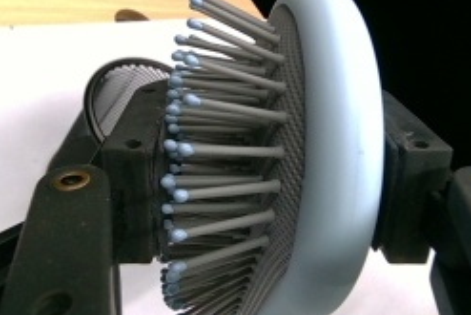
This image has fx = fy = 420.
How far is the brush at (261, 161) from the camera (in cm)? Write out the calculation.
Real size ≈ 4.4 cm
Edges: (168, 161), (382, 161)
Size in pixels = 382 − 168 = 214 px
Depth = focal length × real size / size in pixels = 420 × 4.4 / 214 = 8.6 cm
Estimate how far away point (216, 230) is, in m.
0.09
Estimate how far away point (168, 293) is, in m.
0.09
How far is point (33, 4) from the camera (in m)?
0.40
